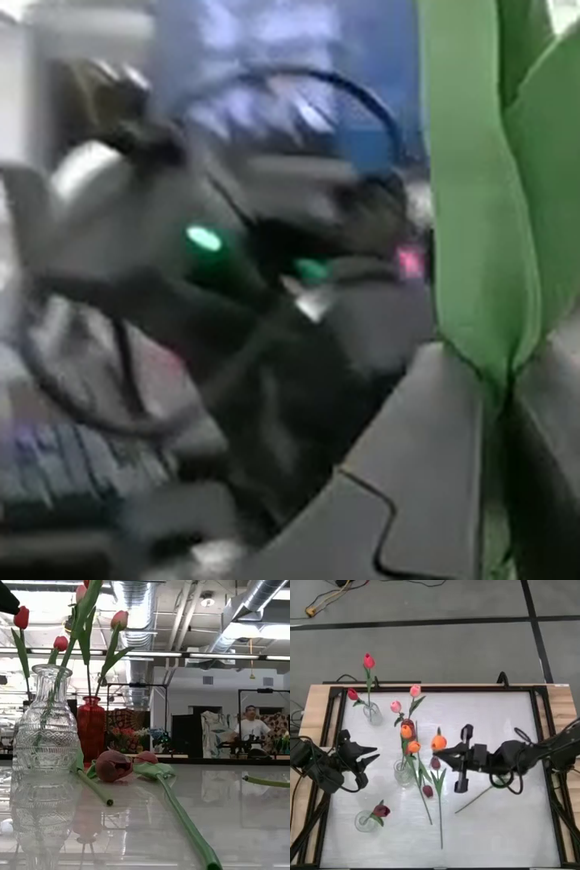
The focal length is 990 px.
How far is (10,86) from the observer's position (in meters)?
4.651

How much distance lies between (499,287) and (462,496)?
43 mm

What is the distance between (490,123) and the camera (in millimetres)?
108

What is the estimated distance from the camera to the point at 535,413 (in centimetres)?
8.4

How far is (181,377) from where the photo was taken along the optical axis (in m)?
0.394

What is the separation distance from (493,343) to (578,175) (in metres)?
0.023

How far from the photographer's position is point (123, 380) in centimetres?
40.6

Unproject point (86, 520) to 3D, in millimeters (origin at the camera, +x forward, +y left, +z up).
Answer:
(870, 167, -193)

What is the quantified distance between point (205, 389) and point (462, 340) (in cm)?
28.9

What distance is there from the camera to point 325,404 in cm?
36.2

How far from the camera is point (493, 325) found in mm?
109

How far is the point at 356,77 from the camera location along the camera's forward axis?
3.084 ft

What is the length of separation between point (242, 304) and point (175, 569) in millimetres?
104

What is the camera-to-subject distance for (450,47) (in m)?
0.113

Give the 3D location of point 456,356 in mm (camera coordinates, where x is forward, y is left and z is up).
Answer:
(100, -17, -7)

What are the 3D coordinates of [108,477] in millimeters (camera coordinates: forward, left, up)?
(960, 165, -174)
